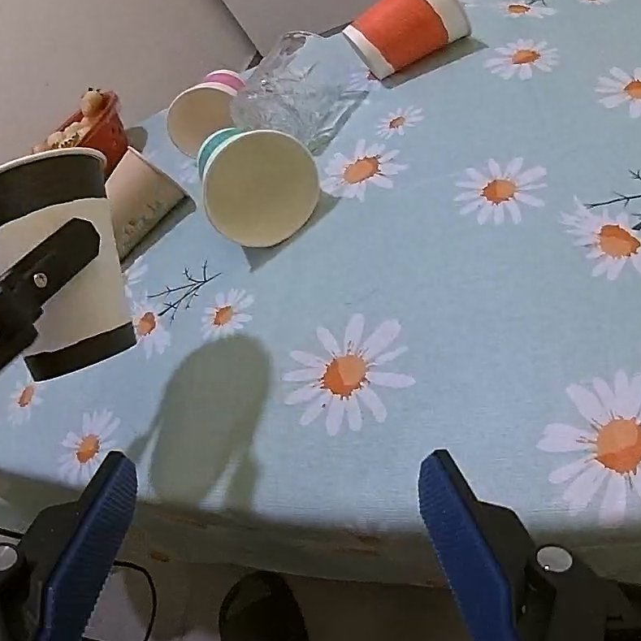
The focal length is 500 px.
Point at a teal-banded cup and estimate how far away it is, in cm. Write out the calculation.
Location: (259, 179)
Endpoints: (202, 193), (318, 178)
Span in the image = sqrt((318 - 202)^2 + (193 - 178)^2) = 117 px
Physical span: about 7.4 cm
Depth = focal length * physical span / span in the image = 500 * 7.4 / 117 = 31.6 cm
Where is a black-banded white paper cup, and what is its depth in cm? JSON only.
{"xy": [28, 197], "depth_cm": 17.9}
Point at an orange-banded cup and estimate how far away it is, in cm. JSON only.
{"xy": [422, 14], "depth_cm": 31.6}
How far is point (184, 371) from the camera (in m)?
0.307
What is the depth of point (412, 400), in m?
0.213
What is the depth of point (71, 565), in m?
0.076
